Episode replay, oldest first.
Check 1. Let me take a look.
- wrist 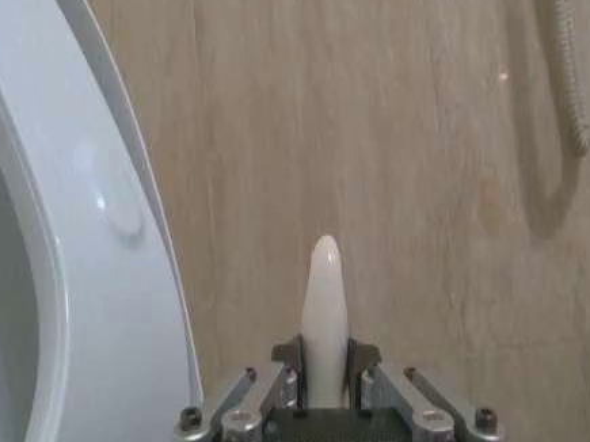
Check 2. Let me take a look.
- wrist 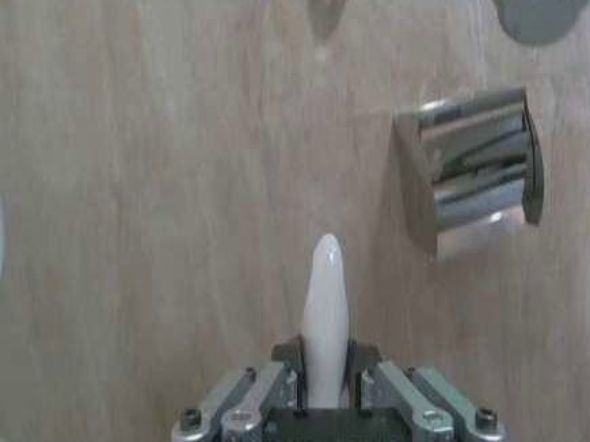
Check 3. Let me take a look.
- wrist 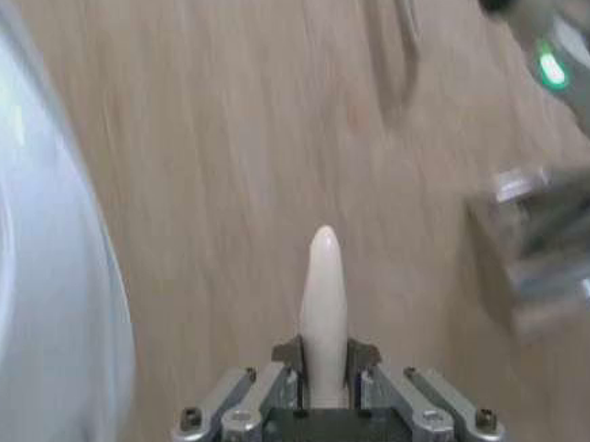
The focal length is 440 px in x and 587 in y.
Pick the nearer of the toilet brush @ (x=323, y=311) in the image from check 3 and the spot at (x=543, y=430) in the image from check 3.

the toilet brush @ (x=323, y=311) in the image from check 3

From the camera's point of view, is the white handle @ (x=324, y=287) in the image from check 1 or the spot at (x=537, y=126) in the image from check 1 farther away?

the spot at (x=537, y=126) in the image from check 1

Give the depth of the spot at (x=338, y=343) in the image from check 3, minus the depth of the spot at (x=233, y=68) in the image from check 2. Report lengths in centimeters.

-36.9 cm

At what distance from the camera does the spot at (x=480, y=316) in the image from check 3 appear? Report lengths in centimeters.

60.8 cm

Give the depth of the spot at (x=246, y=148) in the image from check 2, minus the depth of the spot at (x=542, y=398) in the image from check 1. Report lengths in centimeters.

11.0 cm

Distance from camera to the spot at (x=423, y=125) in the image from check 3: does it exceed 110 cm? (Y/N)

N

